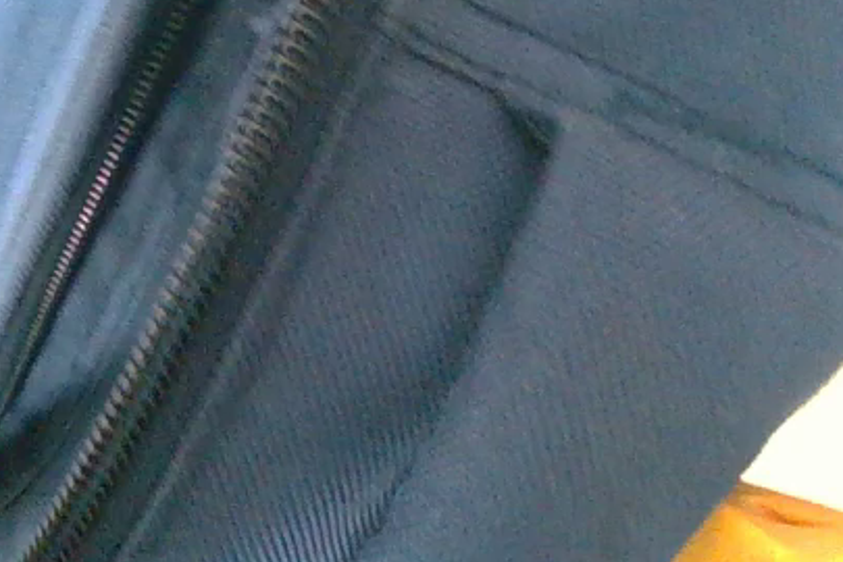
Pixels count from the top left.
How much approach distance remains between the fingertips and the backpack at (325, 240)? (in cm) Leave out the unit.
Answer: 0.6
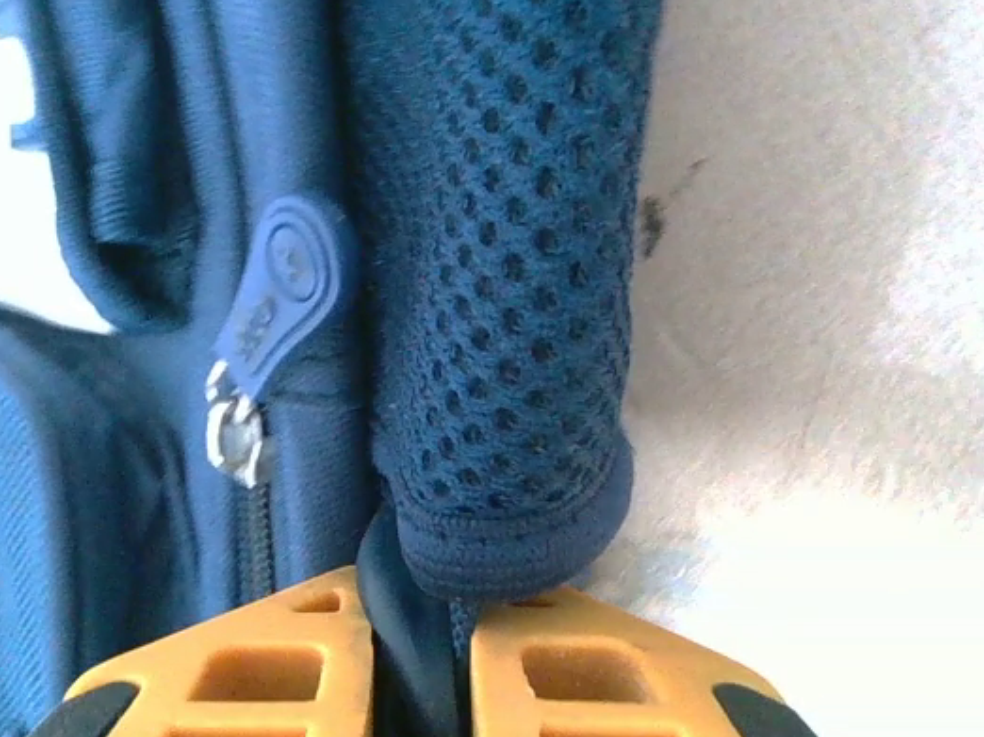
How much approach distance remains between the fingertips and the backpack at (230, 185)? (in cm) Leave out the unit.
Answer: 3.5
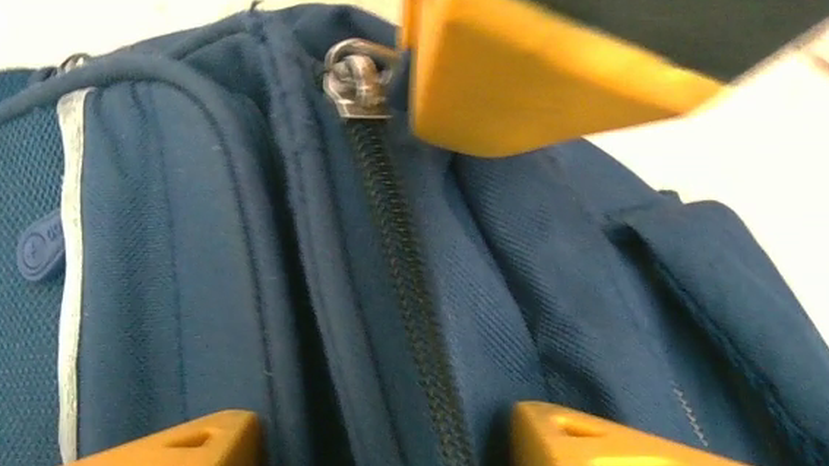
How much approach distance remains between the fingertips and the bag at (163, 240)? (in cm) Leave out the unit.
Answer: 4.0
